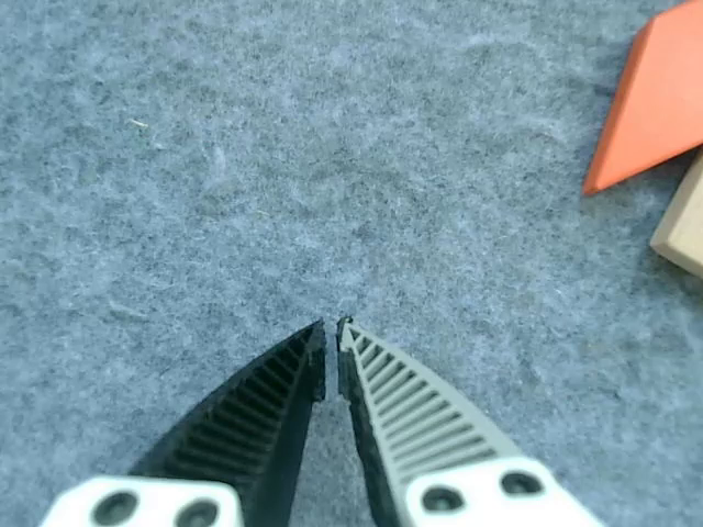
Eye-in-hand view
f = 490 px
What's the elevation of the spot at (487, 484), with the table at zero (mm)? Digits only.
60

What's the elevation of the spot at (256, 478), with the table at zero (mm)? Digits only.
54

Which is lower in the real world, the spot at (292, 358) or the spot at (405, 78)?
spot at (405, 78)

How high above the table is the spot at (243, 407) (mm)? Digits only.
39

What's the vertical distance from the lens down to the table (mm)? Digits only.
135

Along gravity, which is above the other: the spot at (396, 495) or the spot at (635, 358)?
spot at (396, 495)

